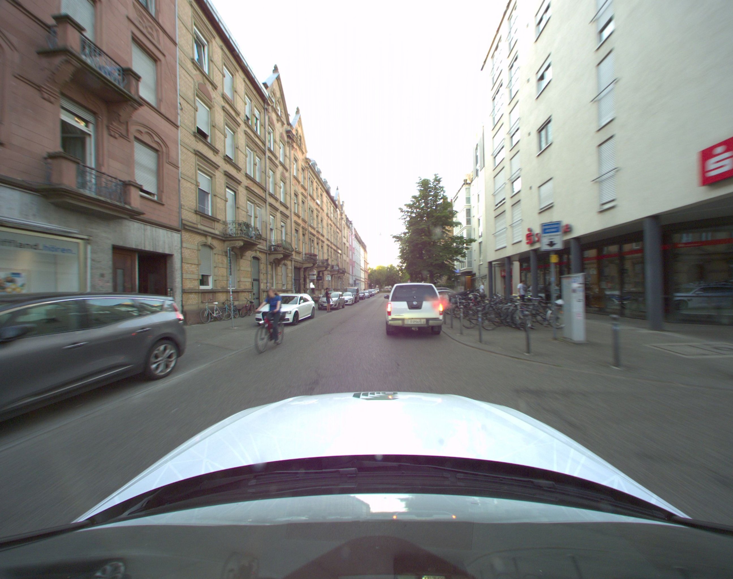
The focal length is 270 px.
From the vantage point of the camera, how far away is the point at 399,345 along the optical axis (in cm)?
734

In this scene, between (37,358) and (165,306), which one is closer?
(37,358)

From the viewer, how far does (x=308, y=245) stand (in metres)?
30.7

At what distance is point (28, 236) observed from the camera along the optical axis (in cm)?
684

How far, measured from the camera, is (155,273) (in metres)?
11.4

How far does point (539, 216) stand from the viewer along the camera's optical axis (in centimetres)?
1325

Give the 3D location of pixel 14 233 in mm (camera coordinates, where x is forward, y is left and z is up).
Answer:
(6597, 8594, 1285)

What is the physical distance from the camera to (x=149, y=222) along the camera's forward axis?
402 inches

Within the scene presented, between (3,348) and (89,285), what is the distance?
6.70 metres

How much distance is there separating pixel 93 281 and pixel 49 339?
6.47 m

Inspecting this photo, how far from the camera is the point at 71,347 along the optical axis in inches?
144

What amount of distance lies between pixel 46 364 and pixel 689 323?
14.4 m

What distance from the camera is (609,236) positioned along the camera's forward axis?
11232mm

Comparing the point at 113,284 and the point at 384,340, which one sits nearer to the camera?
the point at 384,340

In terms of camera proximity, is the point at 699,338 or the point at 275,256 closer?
the point at 699,338

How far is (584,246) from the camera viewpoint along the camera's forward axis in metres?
12.7

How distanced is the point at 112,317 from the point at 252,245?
40.0ft

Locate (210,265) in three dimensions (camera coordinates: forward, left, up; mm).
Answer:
(14137, 8291, 1125)

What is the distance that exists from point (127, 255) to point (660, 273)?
18.8 metres

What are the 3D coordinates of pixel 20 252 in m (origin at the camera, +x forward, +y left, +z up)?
(7.27, 9.31, 0.93)

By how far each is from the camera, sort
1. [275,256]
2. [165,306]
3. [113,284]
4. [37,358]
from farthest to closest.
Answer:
[275,256], [113,284], [165,306], [37,358]

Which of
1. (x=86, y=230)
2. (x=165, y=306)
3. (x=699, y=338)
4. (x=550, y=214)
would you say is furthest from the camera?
(x=550, y=214)

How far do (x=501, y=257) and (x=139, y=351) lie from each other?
1904 cm
